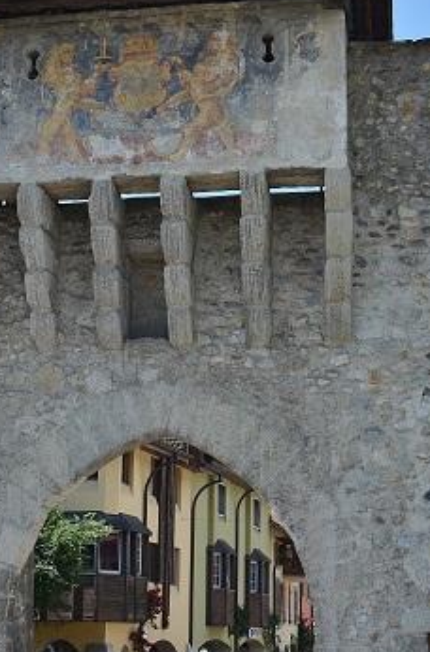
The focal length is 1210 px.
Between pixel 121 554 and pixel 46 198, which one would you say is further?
pixel 121 554

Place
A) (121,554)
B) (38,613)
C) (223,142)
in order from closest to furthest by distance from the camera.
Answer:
(223,142), (38,613), (121,554)

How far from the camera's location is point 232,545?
38592 millimetres

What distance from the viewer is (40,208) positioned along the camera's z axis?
1101cm

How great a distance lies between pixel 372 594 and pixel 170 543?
23.2 meters

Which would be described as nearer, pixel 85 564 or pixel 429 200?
pixel 429 200

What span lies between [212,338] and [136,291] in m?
1.06

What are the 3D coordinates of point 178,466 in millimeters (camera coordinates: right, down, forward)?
(-1052, 4022, 34655)

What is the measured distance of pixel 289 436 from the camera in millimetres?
10692

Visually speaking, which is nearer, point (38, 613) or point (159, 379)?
point (159, 379)

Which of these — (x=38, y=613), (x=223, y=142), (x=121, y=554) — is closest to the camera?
(x=223, y=142)

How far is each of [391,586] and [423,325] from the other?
7.60 feet

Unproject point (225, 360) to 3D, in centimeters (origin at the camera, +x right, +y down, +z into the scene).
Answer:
(9, 32, 1101)

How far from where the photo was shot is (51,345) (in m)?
11.3

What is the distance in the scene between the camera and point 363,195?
11098 mm

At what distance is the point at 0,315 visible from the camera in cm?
1151

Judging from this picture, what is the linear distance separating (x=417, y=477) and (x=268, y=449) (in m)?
1.30

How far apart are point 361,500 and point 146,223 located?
3.30 meters

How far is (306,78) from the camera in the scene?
10.8 metres

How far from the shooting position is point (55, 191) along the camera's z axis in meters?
11.2

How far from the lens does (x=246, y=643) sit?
3882 cm

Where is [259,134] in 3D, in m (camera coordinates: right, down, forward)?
(0.39, -1.67, 10.69)

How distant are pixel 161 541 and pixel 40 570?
383 inches
